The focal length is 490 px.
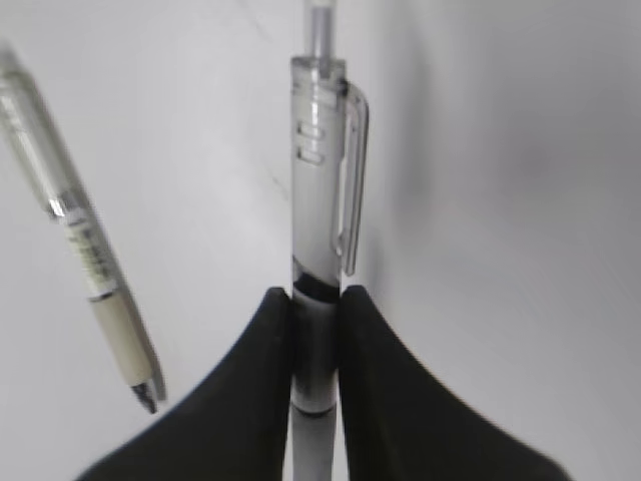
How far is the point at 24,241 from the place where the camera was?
7.58 inches

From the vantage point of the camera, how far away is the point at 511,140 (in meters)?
0.164

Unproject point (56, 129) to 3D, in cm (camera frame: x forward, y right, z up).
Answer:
(17.7, -9.5, 3.3)

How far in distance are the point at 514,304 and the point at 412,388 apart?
0.390 feet

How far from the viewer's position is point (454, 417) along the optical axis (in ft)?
0.225

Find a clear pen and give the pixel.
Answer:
(317, 250)

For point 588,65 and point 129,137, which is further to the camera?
point 129,137

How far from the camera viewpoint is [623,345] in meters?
0.182

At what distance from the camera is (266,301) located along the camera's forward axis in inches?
4.28

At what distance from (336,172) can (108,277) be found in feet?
0.410

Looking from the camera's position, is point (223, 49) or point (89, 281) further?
point (89, 281)

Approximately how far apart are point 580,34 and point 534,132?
0.032 meters

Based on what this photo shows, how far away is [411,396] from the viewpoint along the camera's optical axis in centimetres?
7.4

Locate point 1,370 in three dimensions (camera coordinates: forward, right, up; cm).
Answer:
(21.2, -13.7, -6.4)

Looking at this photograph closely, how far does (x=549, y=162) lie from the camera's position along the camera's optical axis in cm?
16.5

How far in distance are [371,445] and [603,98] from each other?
0.462ft

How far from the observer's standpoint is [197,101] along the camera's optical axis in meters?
0.170

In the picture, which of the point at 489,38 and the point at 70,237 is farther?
the point at 70,237
